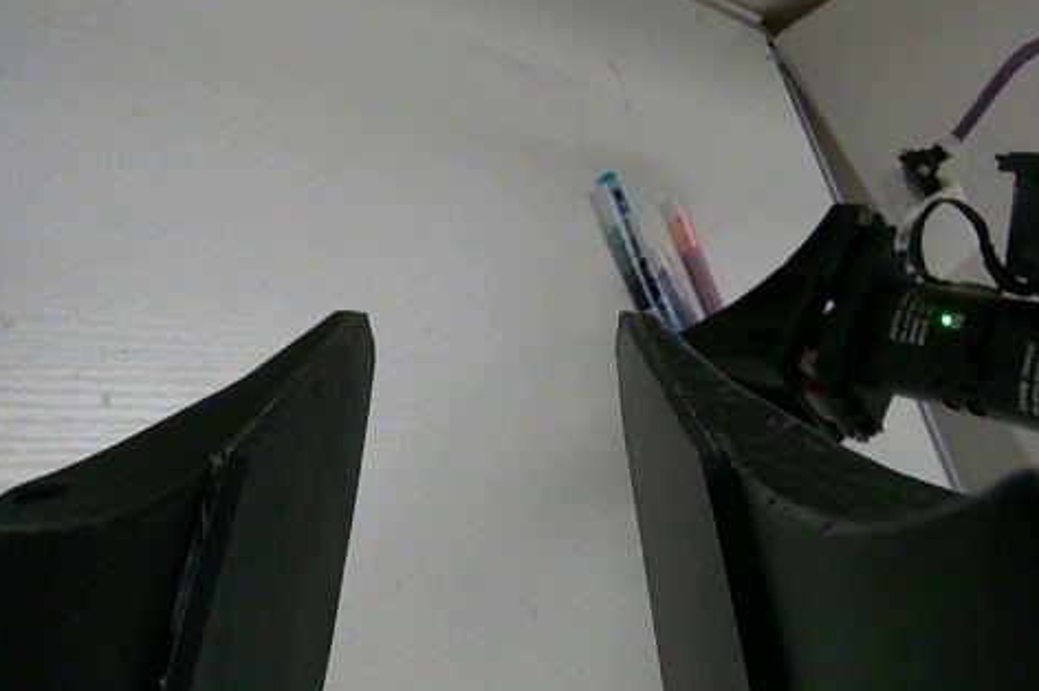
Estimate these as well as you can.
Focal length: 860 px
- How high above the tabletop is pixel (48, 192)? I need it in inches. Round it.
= 0
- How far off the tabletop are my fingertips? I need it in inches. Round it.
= 8
